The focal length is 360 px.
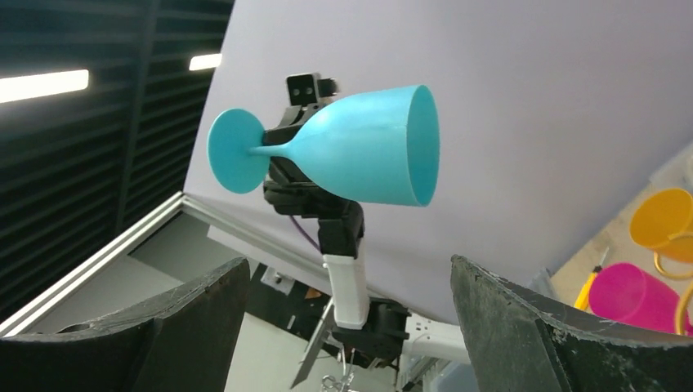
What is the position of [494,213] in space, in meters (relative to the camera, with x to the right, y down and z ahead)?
(0.330, 0.030, 0.826)

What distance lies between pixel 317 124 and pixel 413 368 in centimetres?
135.7

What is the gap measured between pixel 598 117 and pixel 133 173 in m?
3.130

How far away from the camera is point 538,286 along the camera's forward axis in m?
0.863

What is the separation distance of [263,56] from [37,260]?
2.471 meters

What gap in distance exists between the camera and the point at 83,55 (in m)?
1.917

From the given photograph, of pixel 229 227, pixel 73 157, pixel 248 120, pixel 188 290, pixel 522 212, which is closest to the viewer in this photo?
pixel 188 290

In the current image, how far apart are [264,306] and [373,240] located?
0.700 m

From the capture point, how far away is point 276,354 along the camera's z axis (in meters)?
3.002

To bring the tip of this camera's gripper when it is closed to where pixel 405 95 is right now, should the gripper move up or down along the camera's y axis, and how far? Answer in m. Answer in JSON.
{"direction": "up", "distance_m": 0.092}

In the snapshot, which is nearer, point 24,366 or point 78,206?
point 24,366

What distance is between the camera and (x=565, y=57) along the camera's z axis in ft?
2.147

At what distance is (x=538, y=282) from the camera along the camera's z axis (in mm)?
869

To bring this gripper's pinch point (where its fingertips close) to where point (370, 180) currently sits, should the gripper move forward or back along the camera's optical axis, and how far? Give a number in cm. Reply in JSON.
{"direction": "forward", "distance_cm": 8.1}

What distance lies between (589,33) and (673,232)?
0.386 m

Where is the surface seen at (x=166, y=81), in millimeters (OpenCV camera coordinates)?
(-1423, -911, 2679)

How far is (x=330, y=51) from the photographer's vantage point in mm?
727

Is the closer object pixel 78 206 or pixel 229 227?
pixel 229 227

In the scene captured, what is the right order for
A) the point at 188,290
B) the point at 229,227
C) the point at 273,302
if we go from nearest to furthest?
the point at 188,290 < the point at 229,227 < the point at 273,302

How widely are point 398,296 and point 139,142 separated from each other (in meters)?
2.580

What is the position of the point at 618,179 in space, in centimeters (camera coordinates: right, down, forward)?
(55.8, -4.6, 73.8)

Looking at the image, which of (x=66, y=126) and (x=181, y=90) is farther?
(x=181, y=90)

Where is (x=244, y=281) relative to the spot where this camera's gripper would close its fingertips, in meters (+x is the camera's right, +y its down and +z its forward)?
(-0.040, 0.005, -0.010)

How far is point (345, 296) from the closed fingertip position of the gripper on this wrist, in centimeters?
45.8

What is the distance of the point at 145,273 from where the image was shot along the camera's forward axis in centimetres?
307.6

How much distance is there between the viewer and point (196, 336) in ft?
0.315

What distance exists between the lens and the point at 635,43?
0.625 metres
